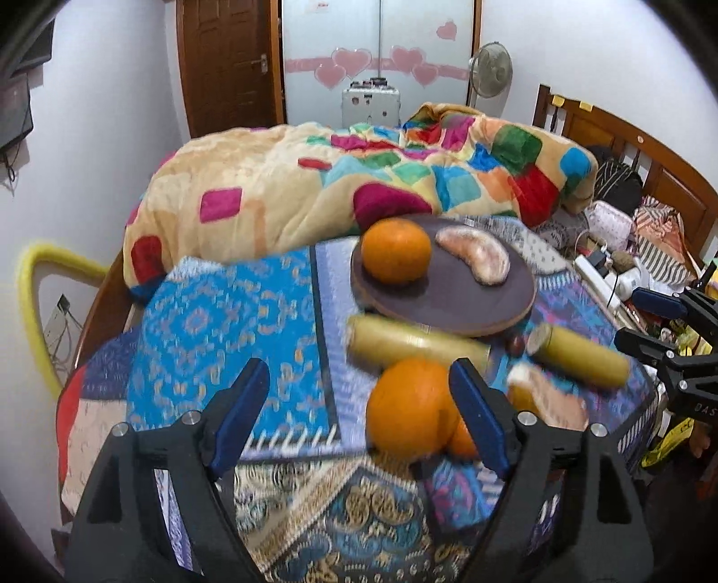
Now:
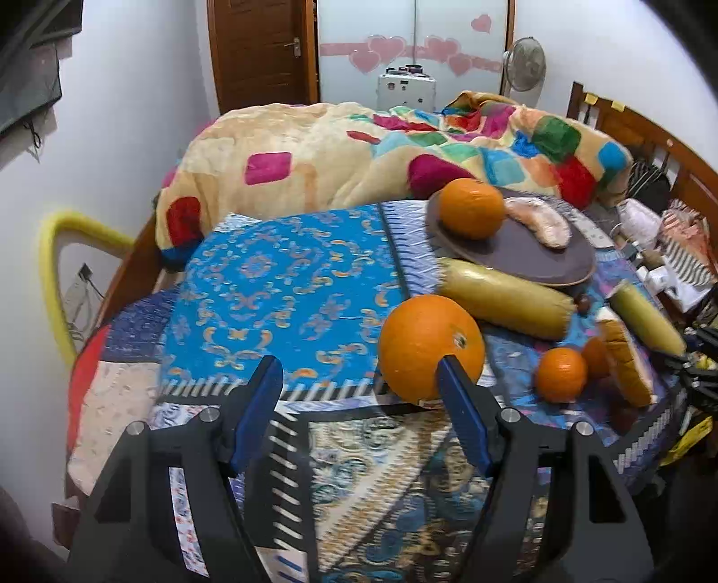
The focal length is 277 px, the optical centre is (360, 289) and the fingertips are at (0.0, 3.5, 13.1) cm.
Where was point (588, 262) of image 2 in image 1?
[528, 295]
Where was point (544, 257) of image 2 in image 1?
[476, 296]
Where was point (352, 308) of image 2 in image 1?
[272, 365]
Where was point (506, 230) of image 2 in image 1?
[437, 268]
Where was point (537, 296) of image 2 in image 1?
[444, 354]
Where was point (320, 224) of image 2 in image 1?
[253, 276]
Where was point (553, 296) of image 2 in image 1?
[464, 351]
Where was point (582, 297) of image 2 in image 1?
[515, 337]
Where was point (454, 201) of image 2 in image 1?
[373, 250]
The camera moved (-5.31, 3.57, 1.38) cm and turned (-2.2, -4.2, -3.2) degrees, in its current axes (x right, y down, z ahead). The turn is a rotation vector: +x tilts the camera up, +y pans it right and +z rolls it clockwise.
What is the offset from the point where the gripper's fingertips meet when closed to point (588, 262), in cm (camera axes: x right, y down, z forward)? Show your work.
Same point in image 1: (528, 295)
Lens distortion: too large to triangulate
Depth by eye ≈ 20.6 cm
Right of the camera ≈ 23.0 cm
Down from the camera ≈ -2.7 cm
Offset = (right, down, depth) − fingertips = (23.0, -2.7, 20.6) − (0.0, 3.5, 13.1) = (23.0, -6.2, 7.5) cm
Would the fingertips close on that exact spot? no
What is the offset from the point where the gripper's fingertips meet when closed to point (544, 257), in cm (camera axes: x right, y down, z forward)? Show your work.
Same point in image 1: (476, 296)
Lens distortion: too large to triangulate
Depth by eye ≈ 23.4 cm
Right of the camera ≈ 18.7 cm
Down from the camera ≈ -3.2 cm
Offset = (right, down, depth) − fingertips = (18.7, -3.2, 23.4) − (0.0, 3.5, 13.1) = (18.7, -6.7, 10.3) cm
Would the fingertips close on that exact spot? no
